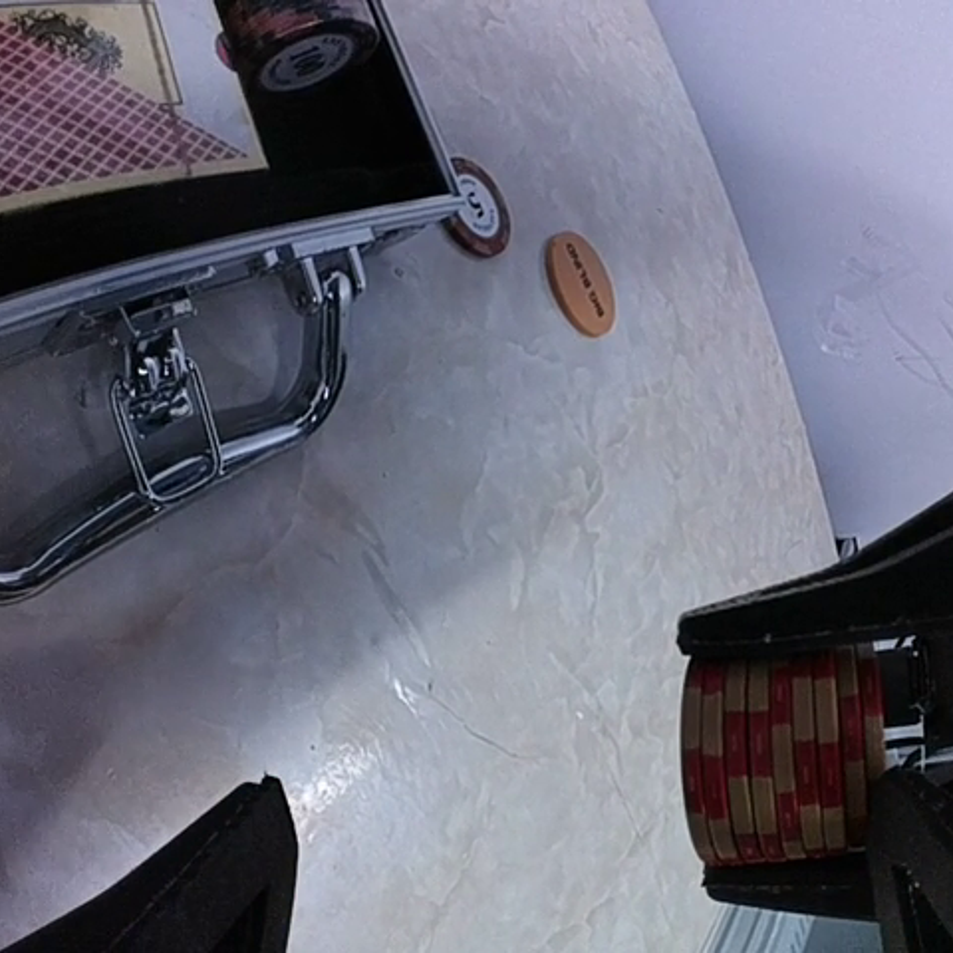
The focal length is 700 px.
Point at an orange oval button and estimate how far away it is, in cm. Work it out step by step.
Position in the image: (578, 284)
Endpoints: (556, 234), (606, 333)
Size in the image = √((606 − 556)² + (333 − 234)²) = 111 px
Actual size ≈ 4.8 cm
Distance from the camera = focal length × actual size ÷ size in the image = 700 × 4.8 ÷ 111 = 30.3 cm
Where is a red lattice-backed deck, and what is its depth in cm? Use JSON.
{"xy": [72, 102], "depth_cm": 9.5}
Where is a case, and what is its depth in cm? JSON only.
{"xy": [52, 334], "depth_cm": 9.5}
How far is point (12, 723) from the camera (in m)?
0.091
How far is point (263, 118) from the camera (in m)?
0.137
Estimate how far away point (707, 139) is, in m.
0.601
